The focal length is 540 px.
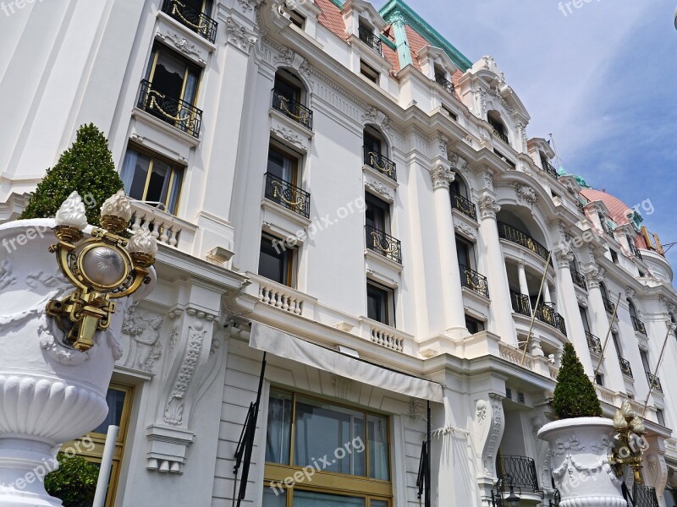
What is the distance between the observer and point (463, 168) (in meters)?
19.6

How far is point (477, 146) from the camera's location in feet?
69.7

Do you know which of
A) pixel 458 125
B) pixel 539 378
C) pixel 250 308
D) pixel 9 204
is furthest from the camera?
pixel 458 125

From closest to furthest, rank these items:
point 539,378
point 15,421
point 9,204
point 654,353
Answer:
point 15,421 → point 9,204 → point 539,378 → point 654,353

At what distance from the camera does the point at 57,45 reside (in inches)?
432

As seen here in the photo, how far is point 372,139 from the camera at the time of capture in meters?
17.6

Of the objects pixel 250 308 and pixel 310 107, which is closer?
pixel 250 308

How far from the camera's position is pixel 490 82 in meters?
24.4

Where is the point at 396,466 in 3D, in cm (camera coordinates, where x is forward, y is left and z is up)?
(1230, -131, -480)

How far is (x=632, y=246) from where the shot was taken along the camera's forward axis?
33.4 meters

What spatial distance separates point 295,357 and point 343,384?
218cm

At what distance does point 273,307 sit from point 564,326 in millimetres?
13961

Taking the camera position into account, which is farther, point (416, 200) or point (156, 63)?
point (416, 200)

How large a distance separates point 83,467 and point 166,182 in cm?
653

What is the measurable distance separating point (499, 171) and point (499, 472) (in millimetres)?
10763

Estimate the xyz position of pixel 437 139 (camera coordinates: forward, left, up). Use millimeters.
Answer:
(18484, -3373, 3862)

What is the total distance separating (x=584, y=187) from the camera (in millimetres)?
39438

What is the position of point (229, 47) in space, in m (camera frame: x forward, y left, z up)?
(13.19, 2.63, 4.99)

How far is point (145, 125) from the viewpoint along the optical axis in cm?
1097

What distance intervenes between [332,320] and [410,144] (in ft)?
26.4

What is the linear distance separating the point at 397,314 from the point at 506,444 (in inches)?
201

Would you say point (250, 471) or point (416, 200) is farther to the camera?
point (416, 200)

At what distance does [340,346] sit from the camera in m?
12.0
